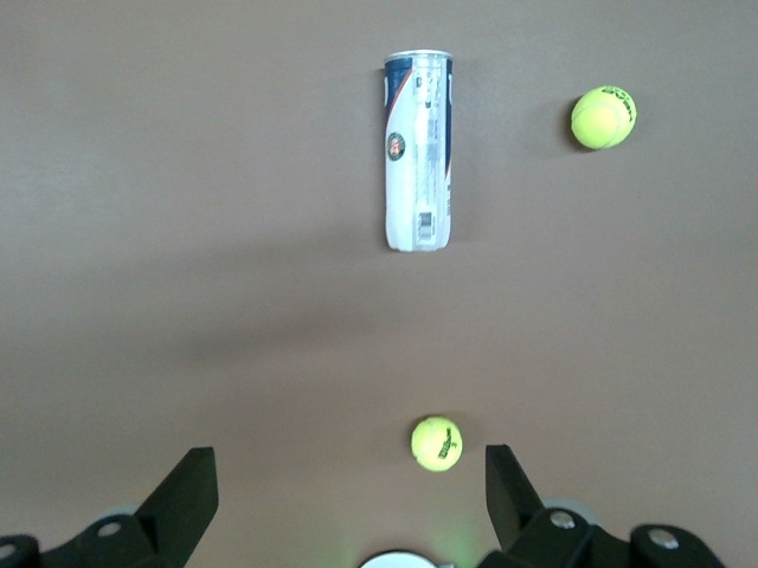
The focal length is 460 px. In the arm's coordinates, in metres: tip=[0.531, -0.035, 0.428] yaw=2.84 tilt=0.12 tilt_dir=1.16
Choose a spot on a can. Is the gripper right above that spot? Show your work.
Can: pixel (417, 76)
Spot straight below the gripper: (373, 251)
Offset right in the picture ≈ 0.050 m
Offset up in the picture ≈ 0.197 m
Picture right, in the arm's axes = (cos(yaw), sin(yaw)) = (cos(2.84), sin(2.84)) = (-0.955, 0.297)
Picture up, in the arm's axes = (-sin(yaw), cos(yaw)) = (-0.297, -0.955)
Move = offset right × picture right + offset up × picture up = 0.050 × (-0.955, 0.297) + 0.197 × (-0.297, -0.955) = (-0.106, -0.173) m
New position = tip + move = (0.531, -0.035) + (-0.106, -0.173) = (0.425, -0.208) m
Length of the move = √((-0.106)² + (-0.173)²) = 0.203 m
Lined up (within 0.02 m)? 0.203 ≥ 0.02, so no
